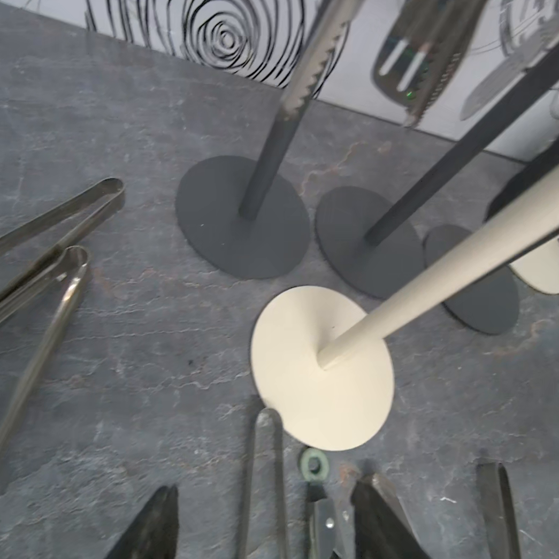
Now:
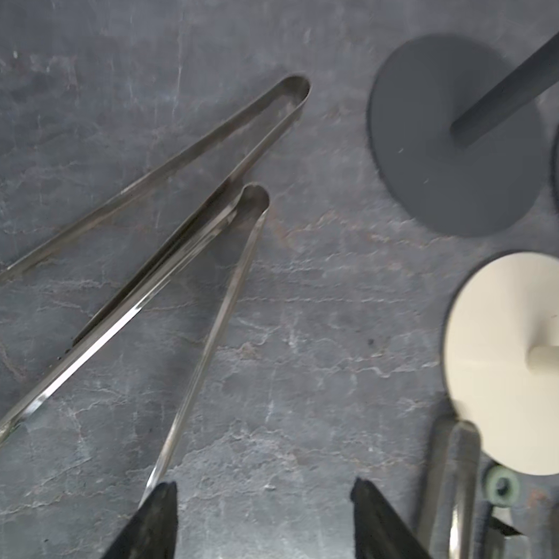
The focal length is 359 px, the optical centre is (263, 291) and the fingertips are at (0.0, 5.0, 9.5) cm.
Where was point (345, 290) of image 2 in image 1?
[165, 324]
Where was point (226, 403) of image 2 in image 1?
[55, 429]
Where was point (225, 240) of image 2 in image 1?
[55, 295]
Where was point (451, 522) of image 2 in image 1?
[274, 506]
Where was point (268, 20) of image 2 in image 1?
[96, 148]
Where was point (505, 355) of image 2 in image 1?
[300, 359]
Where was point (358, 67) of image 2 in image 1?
[167, 175]
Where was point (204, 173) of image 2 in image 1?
[39, 247]
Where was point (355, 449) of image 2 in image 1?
[181, 454]
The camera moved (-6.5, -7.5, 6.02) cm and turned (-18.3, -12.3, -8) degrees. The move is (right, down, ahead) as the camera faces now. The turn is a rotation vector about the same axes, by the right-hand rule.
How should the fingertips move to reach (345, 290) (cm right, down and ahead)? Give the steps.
Same point in image 1: (165, 324)
Lens distortion: small
Corrected for the turn = (165, 324) rotated by (18.3, 12.3, 8) degrees = (248, 200)
Shift in x = 248 - 345 = -97 px
Pixels from centre = 248 - 263 = -15 px
Depth = (focal length * move right - pixels from centre * move ahead) / shift = (359 * (-6.5) - (-15) * 6.02) / (-97) = (-2333.5 - (-90.3)) / (-97) = -2243.2 / (-97) = 23.1 cm
Right of the camera = (x - centre x) * depth / focal length = (345 - 263) * 23.1 / 359 = 5.3 cm
Down from the camera = (y - centre y) * depth / focal length = (290 - 291) * 23.1 / 359 = -0.1 cm
From the fingertips = (right, down, depth) - fingertips = (5.3, -0.1, 23.1) - (0.0, 5.0, 9.5) = (5.3, -5.1, 13.6) cm
Between the fingers? no
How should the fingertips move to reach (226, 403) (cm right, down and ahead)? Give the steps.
Same point in image 1: (55, 429)
Lens distortion: small
Corrected for the turn = (55, 429) rotated by (18.3, 12.3, 8) degrees = (149, 281)
Shift in y = 281 - 403 = -122 px
Pixels from centre = 281 - 291 = -10 px
Depth = (focal length * move down - pixels from centre * move ahead) / shift = (359 * (-7.5) - (-10) * 6.02) / (-122) = (-2692.5 - (-60.2)) / (-122) = -2632.3 / (-122) = 21.6 cm
Right of the camera: about -2.2 cm
Down from the camera: about 6.3 cm
From the fingertips = (right, down, depth) - fingertips = (-2.2, 6.3, 21.6) - (0.0, 5.0, 9.5) = (-2.2, 1.3, 12.1) cm
Between the fingers? no
